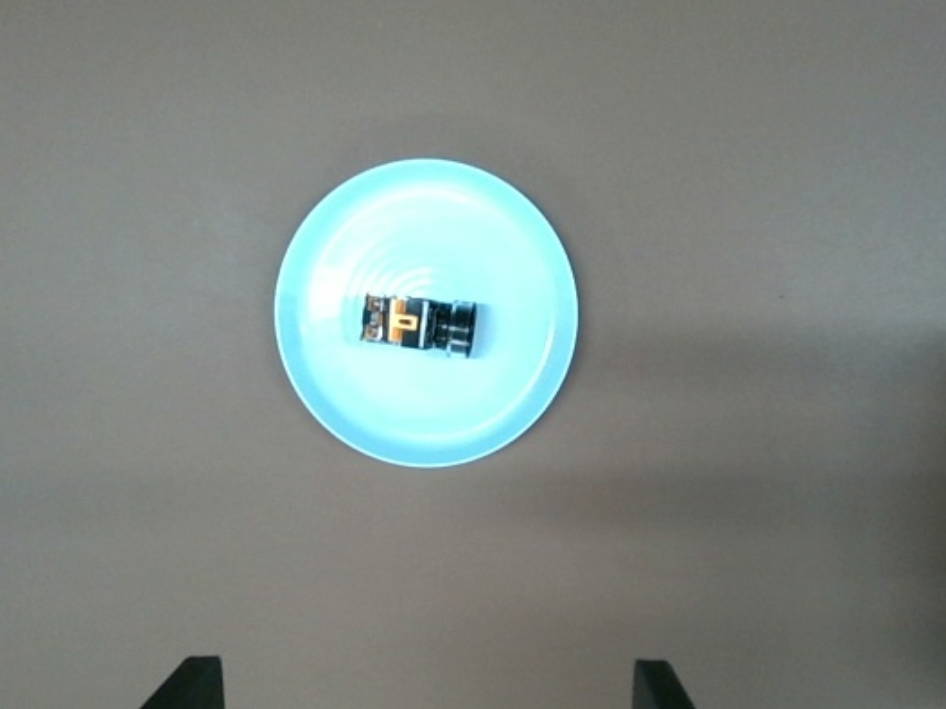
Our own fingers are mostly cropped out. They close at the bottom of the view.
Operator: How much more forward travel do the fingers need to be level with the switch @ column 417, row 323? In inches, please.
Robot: 9.9 inches.
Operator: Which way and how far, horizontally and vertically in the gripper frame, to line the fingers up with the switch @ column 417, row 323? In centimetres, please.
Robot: Left by 2.2 centimetres, up by 10.5 centimetres.
